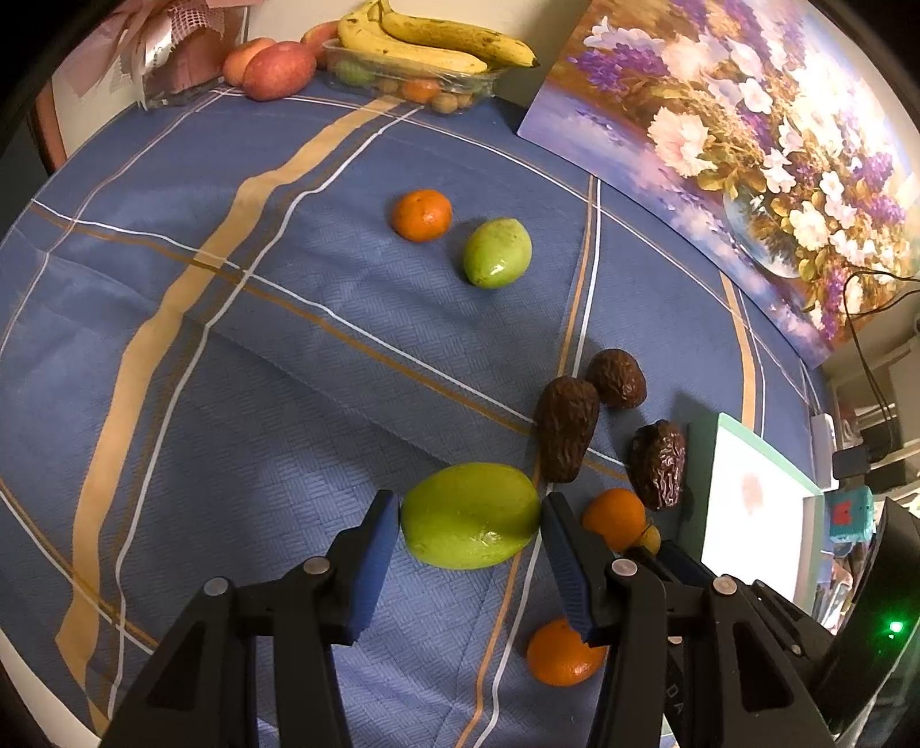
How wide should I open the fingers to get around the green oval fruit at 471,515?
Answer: 4.8 centimeters
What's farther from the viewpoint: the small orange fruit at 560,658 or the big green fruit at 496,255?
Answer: the big green fruit
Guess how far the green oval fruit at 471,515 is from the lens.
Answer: 10.7 centimeters
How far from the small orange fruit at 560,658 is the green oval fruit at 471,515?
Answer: 9.0 centimeters
